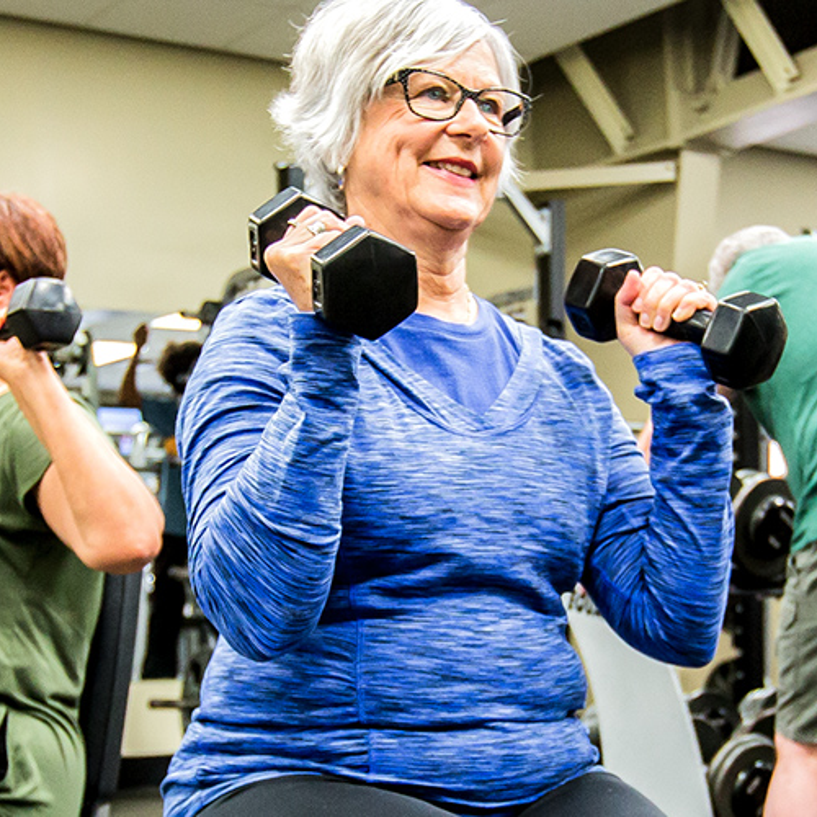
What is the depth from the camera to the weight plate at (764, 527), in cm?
307.8
